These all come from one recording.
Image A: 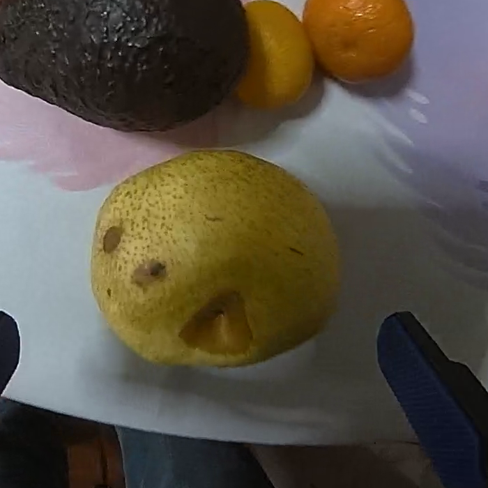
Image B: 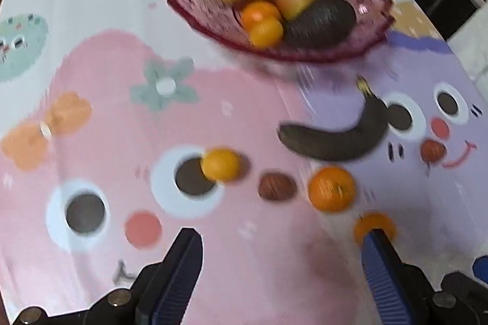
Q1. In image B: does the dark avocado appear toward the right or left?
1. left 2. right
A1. 2.

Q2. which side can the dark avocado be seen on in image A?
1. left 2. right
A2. 1.

